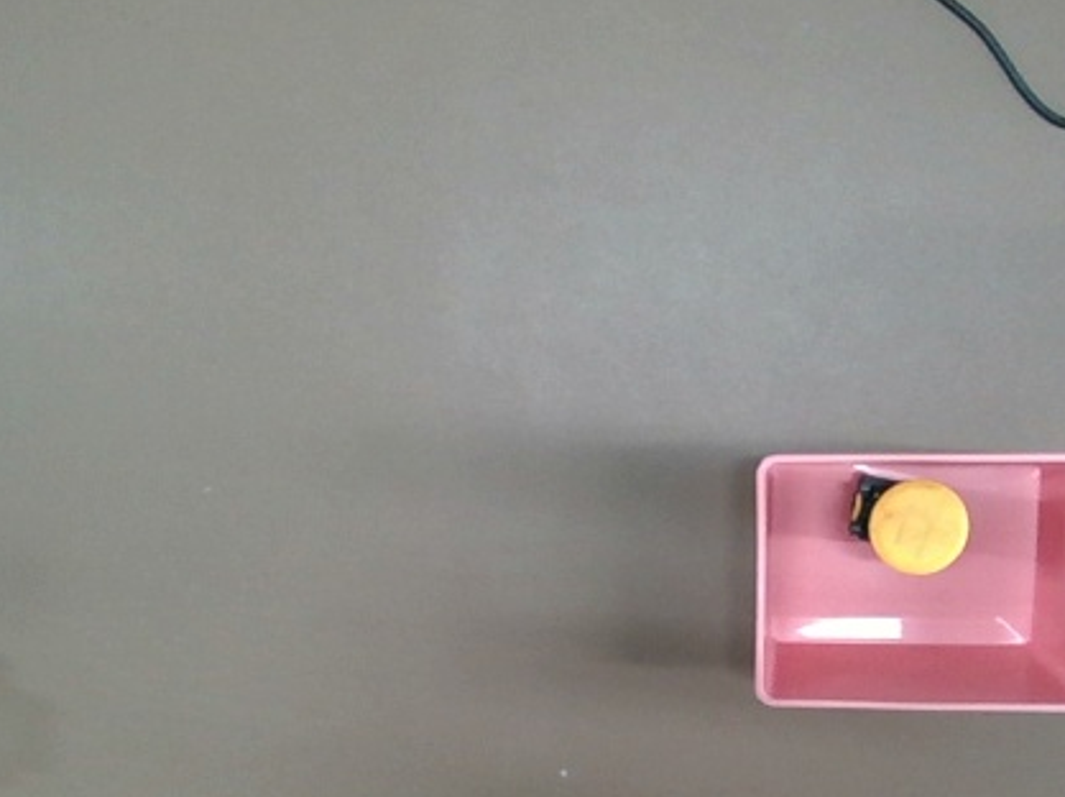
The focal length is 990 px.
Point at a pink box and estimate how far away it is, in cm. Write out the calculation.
Position in the image: (1002, 632)
Endpoints: (937, 455), (937, 708)
Size in the image = 708 - 455 = 253 px
Real size: about 11.8 cm
Distance = focal length * real size / size in the image = 990 * 11.8 / 253 = 46.2 cm
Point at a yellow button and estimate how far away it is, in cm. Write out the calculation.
Position in the image: (918, 519)
Endpoints: (869, 527), (969, 527)
Size in the image = 969 - 869 = 100 px
Real size: about 3.9 cm
Distance = focal length * real size / size in the image = 990 * 3.9 / 100 = 38.6 cm
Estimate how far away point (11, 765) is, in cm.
55.3
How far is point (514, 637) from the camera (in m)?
0.509
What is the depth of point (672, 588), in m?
0.497
